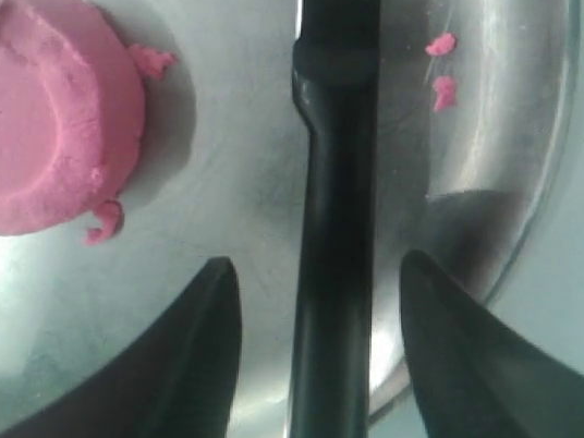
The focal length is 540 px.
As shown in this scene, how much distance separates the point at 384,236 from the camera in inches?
5.86

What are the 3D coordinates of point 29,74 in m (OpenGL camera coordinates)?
(-0.058, 0.032, -0.120)

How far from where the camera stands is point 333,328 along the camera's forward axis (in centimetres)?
12.2

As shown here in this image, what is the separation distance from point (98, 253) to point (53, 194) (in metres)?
0.035

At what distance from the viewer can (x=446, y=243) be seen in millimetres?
147

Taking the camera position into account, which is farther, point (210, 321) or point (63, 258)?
point (63, 258)

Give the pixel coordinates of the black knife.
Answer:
(335, 216)

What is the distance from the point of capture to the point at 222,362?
0.349 feet

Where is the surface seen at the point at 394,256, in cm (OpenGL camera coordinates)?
(2.9, -1.0, -15.0)

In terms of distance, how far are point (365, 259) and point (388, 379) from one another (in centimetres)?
5.3

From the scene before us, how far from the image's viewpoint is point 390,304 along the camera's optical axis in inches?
6.04

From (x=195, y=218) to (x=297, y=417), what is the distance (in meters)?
0.061

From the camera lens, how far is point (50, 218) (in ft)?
0.429

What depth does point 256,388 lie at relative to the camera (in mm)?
164

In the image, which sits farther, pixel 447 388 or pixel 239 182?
pixel 239 182

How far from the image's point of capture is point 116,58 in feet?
0.437

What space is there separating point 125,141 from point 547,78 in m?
0.108
